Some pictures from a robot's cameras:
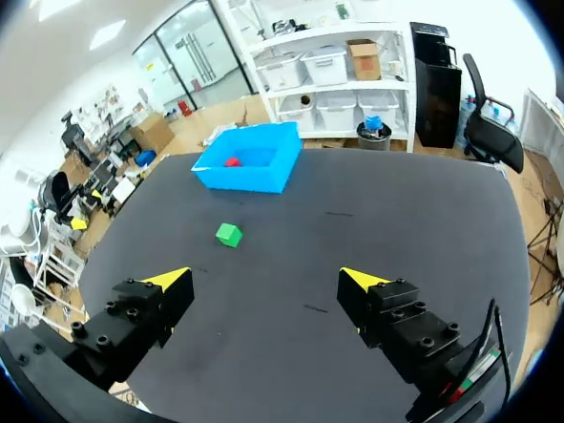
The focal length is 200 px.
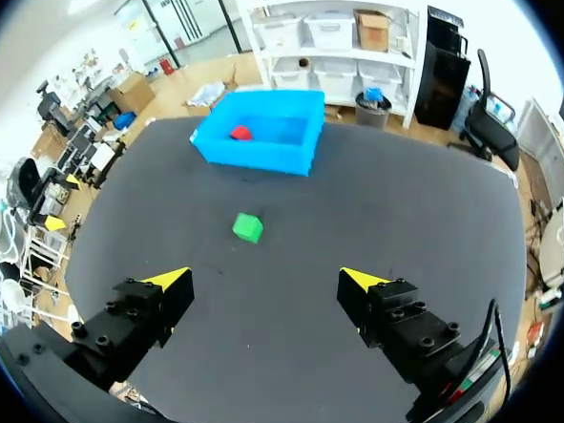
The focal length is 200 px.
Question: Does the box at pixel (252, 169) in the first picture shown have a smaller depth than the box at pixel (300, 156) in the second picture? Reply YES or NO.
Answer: NO

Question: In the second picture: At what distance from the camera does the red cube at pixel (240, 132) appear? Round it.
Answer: roughly 38 centimeters

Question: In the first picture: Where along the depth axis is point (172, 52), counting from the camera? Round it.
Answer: roughly 261 centimeters

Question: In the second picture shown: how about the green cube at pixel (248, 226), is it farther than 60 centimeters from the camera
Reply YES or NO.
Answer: NO

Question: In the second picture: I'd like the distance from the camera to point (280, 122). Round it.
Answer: roughly 41 centimeters

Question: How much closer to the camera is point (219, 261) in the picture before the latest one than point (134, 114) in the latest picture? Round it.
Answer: 202 centimeters

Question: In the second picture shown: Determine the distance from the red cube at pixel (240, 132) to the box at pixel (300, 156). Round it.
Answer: roughly 16 centimeters

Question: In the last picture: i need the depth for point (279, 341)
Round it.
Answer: roughly 23 centimeters

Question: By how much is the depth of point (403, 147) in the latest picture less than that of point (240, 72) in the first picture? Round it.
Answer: 252 centimeters

